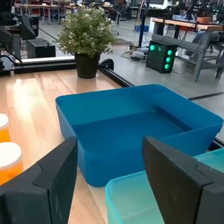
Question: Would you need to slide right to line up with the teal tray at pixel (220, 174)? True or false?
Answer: True

